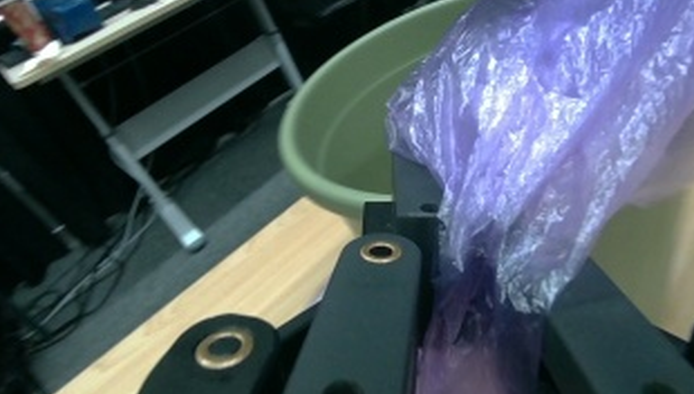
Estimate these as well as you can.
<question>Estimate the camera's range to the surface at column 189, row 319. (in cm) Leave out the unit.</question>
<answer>48.7</answer>
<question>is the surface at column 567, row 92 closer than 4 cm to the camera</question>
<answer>no</answer>
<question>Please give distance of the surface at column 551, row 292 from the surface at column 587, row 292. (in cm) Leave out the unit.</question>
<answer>0.5</answer>
